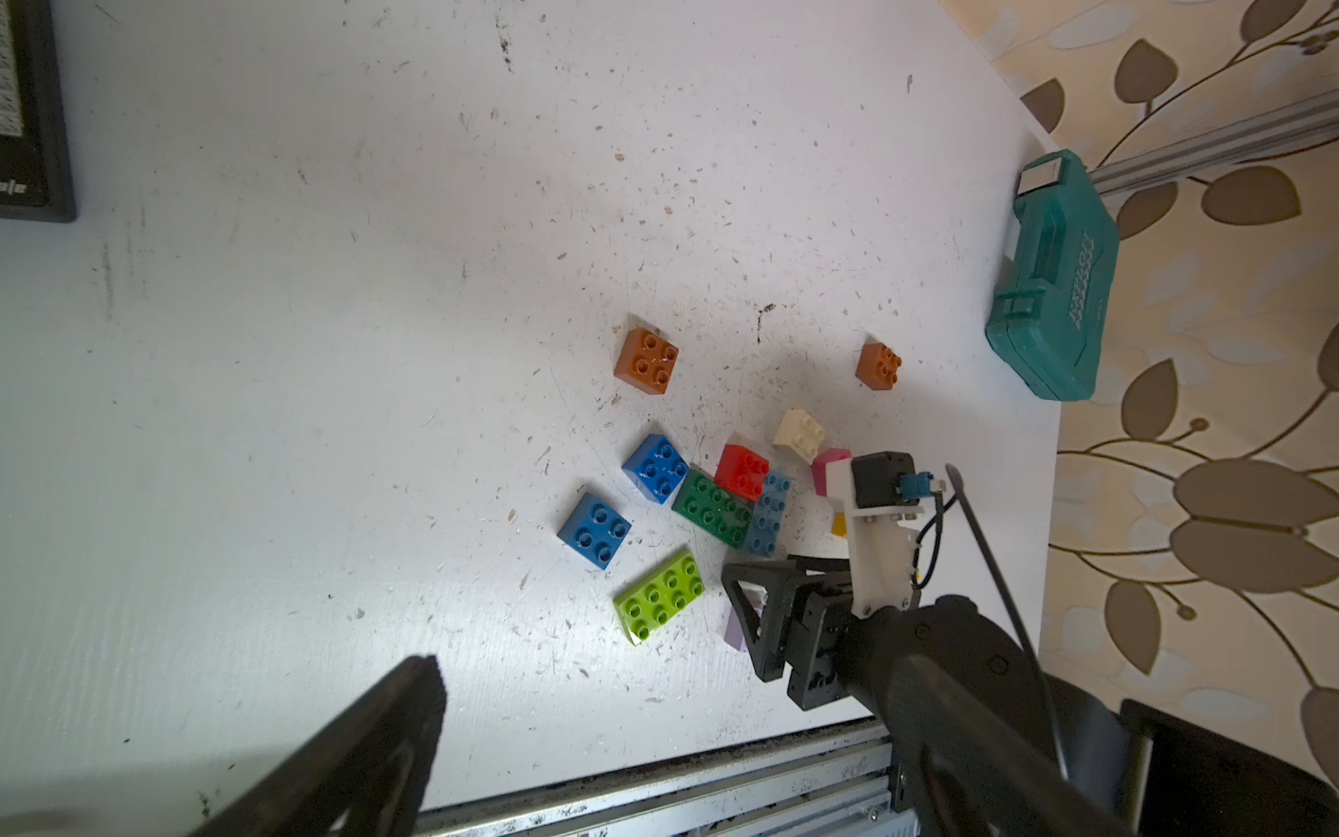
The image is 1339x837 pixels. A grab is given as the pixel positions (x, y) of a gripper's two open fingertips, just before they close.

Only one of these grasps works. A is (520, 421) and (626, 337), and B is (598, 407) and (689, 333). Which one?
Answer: B

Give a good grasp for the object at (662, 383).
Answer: [[609, 342], [674, 383]]

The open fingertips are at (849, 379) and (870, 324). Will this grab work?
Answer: No

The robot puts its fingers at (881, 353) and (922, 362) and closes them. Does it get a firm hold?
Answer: No

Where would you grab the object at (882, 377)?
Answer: [[870, 337], [881, 395]]

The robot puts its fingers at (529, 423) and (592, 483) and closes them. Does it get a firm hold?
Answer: No

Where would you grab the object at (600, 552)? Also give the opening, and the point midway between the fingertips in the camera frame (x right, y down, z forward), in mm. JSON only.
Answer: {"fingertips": [[560, 504], [622, 551]], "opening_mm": 54, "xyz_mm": [-47, 66, 297]}

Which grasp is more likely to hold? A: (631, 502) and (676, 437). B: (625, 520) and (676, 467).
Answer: A

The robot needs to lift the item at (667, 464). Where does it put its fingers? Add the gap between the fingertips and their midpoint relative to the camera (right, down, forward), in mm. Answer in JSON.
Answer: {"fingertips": [[628, 499], [677, 436]], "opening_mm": 55, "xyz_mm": [-9, 31, 320]}

